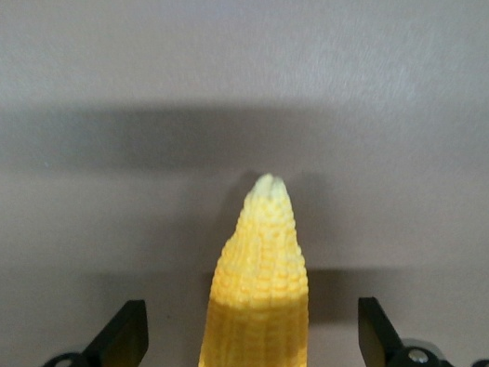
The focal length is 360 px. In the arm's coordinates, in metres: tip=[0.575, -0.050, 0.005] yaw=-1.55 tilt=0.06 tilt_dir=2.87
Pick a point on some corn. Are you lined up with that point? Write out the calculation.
Corn: pixel (255, 340)
Going straight down, the gripper lands at: (253, 303)
Offset right in the picture ≈ 0.002 m
Offset up in the picture ≈ 0.000 m
Picture right, in the arm's axes = (cos(yaw), sin(yaw)) = (cos(-1.55), sin(-1.55)) = (0.021, -1.000)
Picture up, in the arm's axes = (-sin(yaw), cos(yaw)) = (1.000, 0.021)
Move = offset right * picture right + offset up * picture up = 0.002 * (0.021, -1.000) + 0.000 * (1.000, 0.021) = (0.000, -0.002) m
New position = tip + move = (0.575, -0.050) + (0.000, -0.002) = (0.575, -0.052) m
Length of the move = sqrt(0.000^2 + (-0.002)^2) = 0.002 m
Lined up (within 0.02 m)? 0.002 < 0.02, so yes
